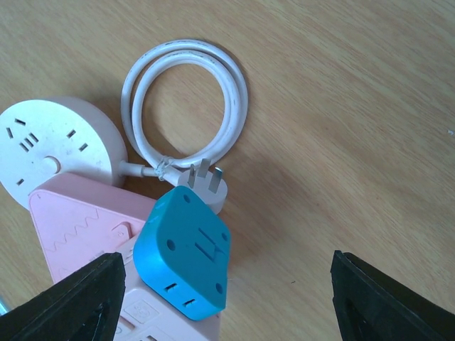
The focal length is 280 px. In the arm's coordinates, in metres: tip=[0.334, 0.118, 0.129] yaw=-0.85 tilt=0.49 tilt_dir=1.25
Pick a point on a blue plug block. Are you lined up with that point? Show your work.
Blue plug block: pixel (184, 256)
Going straight down, the gripper lands at: (268, 209)
Error right in the image ≈ -0.030 m
Error up in the image ≈ -0.010 m
Image right, in the arm's axes = (cos(yaw), sin(yaw)) = (cos(-0.85), sin(-0.85)) = (0.660, -0.751)
Image up, in the arm's axes = (-sin(yaw), cos(yaw)) = (0.751, 0.660)
Move = error right · image right + error up · image up = -0.030 · (0.660, -0.751) + (-0.010) · (0.751, 0.660) = (-0.027, 0.016) m
Target = tip + move = (0.334, 0.118) + (-0.027, 0.016) = (0.307, 0.134) m
Length of the move = √((-0.027)² + 0.016²) = 0.031 m
Lined up (within 0.02 m)? 0.031 ≥ 0.02, so no
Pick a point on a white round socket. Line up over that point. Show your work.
White round socket: pixel (50, 145)
Going straight down, the gripper lands at: (268, 209)
Error right in the image ≈ -0.158 m
Error up in the image ≈ 0.047 m
Image right, in the arm's axes = (cos(yaw), sin(yaw)) = (cos(-0.85), sin(-0.85)) = (0.660, -0.751)
Image up, in the arm's axes = (-sin(yaw), cos(yaw)) = (0.751, 0.660)
Move = error right · image right + error up · image up = -0.158 · (0.660, -0.751) + 0.047 · (0.751, 0.660) = (-0.069, 0.150) m
Target = tip + move = (0.334, 0.118) + (-0.069, 0.150) = (0.265, 0.268) m
Length of the move = √((-0.069)² + 0.150²) = 0.165 m
Lined up already (within 0.02 m)? 0.165 ≥ 0.02, so no
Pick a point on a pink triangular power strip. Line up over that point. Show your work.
Pink triangular power strip: pixel (77, 227)
Going straight down, the gripper lands at: (268, 209)
Error right in the image ≈ -0.127 m
Error up in the image ≈ -0.011 m
Image right, in the arm's axes = (cos(yaw), sin(yaw)) = (cos(-0.85), sin(-0.85)) = (0.660, -0.751)
Image up, in the arm's axes = (-sin(yaw), cos(yaw)) = (0.751, 0.660)
Move = error right · image right + error up · image up = -0.127 · (0.660, -0.751) + (-0.011) · (0.751, 0.660) = (-0.092, 0.088) m
Target = tip + move = (0.334, 0.118) + (-0.092, 0.088) = (0.242, 0.206) m
Length of the move = √((-0.092)² + 0.088²) = 0.127 m
Lined up already (within 0.02 m)? 0.127 ≥ 0.02, so no
